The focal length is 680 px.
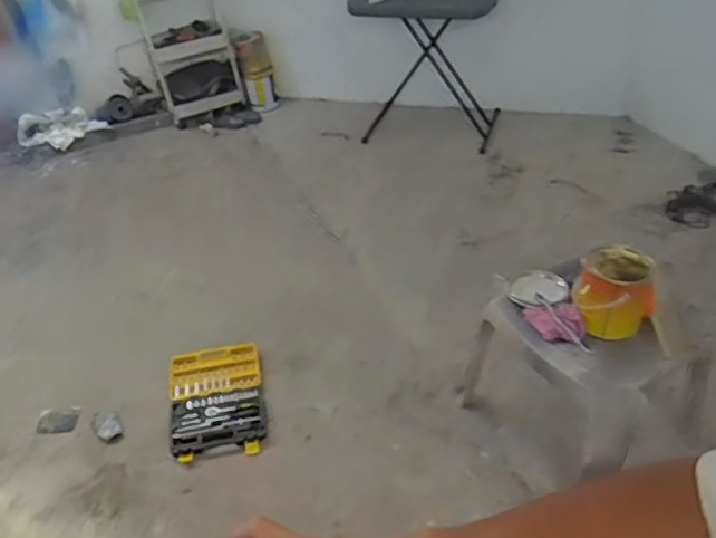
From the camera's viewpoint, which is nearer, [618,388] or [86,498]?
[618,388]

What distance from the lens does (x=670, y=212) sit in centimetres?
270.8

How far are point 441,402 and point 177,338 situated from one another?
891 mm

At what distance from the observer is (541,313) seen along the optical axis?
5.350 feet

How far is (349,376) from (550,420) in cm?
62.8

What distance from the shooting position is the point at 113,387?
2.200 meters

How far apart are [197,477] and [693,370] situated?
130.1 cm

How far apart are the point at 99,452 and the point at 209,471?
376 mm

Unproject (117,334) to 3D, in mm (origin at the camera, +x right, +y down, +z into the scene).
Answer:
(-808, 219, 2297)

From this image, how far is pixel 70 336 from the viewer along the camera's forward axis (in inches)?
90.44

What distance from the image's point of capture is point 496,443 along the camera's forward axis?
1909 millimetres

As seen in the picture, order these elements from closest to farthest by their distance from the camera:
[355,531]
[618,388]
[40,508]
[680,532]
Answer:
[680,532], [618,388], [355,531], [40,508]

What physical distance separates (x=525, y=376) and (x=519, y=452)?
26.0 cm

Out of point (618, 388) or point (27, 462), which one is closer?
point (618, 388)

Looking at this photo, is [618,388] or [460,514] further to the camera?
[460,514]

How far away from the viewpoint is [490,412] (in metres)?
2.045

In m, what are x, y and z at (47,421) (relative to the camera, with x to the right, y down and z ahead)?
(-0.959, 0.470, 2.110)

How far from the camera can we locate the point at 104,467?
195.3cm

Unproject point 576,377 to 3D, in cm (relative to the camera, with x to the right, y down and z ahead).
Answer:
(48.3, 24.1, 151.4)

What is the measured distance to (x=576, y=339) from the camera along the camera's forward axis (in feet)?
5.298

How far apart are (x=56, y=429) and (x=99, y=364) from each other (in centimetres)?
24.3

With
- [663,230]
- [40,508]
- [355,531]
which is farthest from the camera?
[663,230]

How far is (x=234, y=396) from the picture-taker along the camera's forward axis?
6.974 feet
